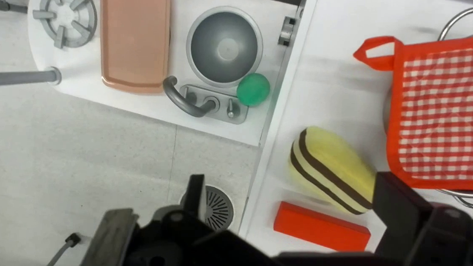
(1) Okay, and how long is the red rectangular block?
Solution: Based on the photo, the length of the red rectangular block is estimated at 9.3 cm.
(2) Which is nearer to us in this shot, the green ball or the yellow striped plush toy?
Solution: Comparing the green ball with the yellow striped plush toy, the nearer to the camera is the yellow striped plush toy.
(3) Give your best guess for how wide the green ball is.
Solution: The estimated width of the green ball is 7.1 cm.
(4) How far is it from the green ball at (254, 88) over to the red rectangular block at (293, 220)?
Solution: As the crow flies, the green ball at (254, 88) to the red rectangular block at (293, 220) is 36.5 cm.
